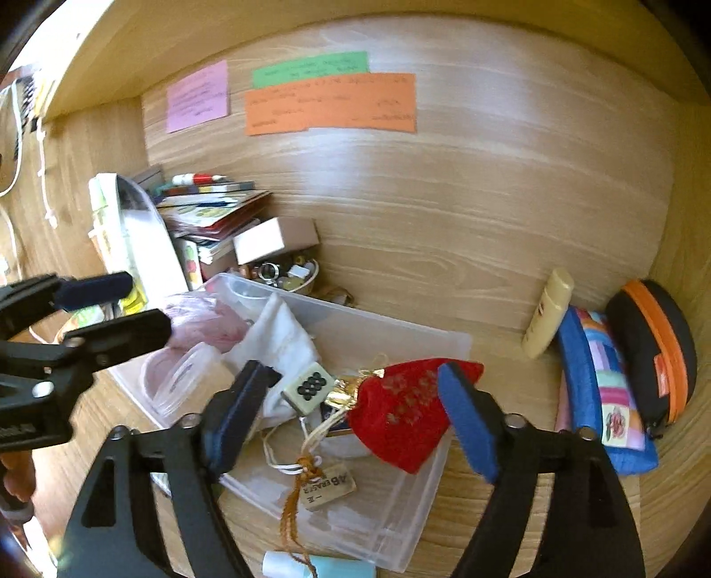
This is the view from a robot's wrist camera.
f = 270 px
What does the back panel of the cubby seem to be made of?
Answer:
It seems to be made of wood or a wood-look board.
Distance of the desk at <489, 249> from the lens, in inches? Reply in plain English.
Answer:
10.3 in or so.
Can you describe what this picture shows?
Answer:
Black gripper fingers reach toward a wooden cubby holding an open plastic bin of small items, with a stack of books and papers on one side and zippered cases on the other.
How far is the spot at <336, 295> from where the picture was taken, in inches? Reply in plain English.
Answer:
13.4 in.
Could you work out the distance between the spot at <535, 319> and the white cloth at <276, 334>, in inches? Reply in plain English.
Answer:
10.3 in
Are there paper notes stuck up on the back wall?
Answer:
Yes, there are.
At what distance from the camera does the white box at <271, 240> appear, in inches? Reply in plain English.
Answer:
It's about 10.6 in away.
